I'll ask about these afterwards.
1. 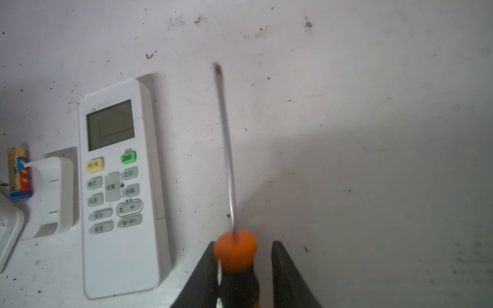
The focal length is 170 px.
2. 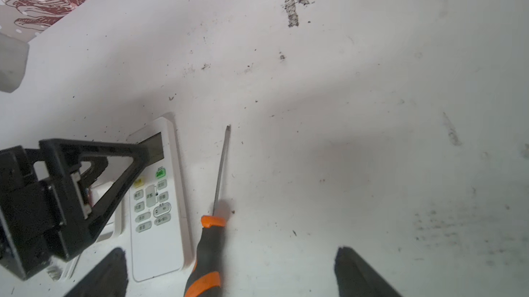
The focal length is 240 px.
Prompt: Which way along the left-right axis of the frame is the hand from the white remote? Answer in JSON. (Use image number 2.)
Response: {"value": "right"}

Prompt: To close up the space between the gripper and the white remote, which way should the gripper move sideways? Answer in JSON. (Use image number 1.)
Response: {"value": "left"}

